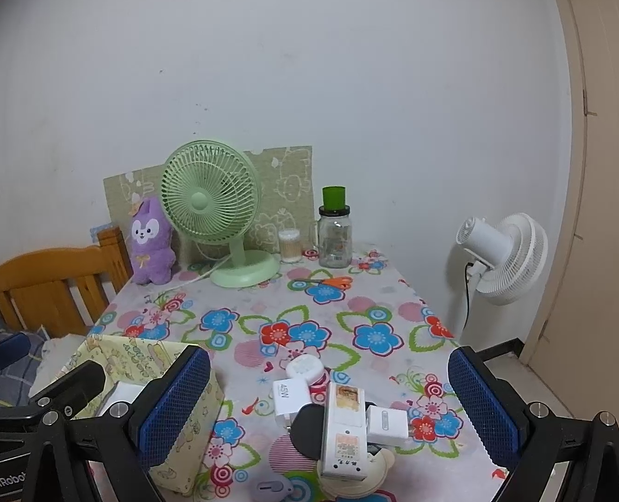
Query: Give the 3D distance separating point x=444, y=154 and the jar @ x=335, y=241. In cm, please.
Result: About 44.0 centimetres
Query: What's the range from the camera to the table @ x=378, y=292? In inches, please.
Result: About 22.3 inches
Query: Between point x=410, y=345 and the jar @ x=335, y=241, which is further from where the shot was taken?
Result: The jar @ x=335, y=241
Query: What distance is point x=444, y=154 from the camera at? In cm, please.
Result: About 74.7 centimetres
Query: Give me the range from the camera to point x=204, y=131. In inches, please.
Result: About 25.7 inches
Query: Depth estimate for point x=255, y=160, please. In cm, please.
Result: About 70.2 centimetres
